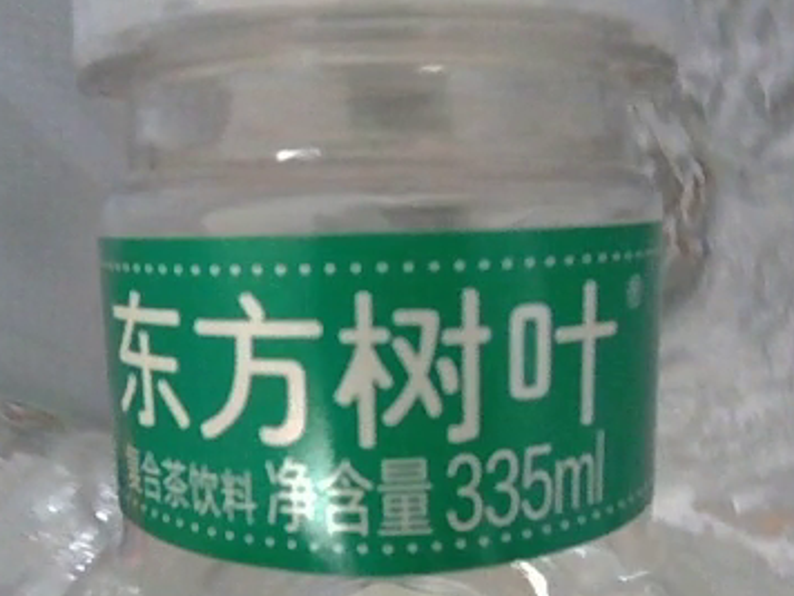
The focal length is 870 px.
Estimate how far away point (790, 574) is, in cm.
28.5
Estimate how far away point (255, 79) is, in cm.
6.6
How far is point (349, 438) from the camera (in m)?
0.063
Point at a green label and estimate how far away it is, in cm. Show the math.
Position in the image: (375, 402)
Edges: (380, 236), (390, 575)
Apparent size = √((390 − 380)² + (575 − 236)²) = 339 px
Real size ≈ 2.6 cm
Distance = focal length × real size / apparent size = 870 × 2.6 / 339 = 6.7 cm
